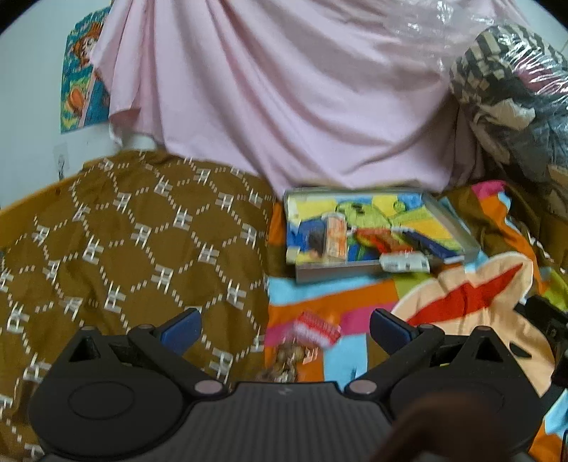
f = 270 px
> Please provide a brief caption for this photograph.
A gripper faces a tray of small items amid patterned fabrics.
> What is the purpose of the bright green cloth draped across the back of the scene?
The draped cloth is pale pink, not green; its purpose is unclear.
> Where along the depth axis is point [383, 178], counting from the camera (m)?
0.567
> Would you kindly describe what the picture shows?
The picture shows a grey-rimmed tray holding several small items on a colourful printed fabric, with a brown patterned cloth to the left, a pale pink cloth behind, and black gripper parts in the foreground.
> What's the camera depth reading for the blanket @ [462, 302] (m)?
0.339
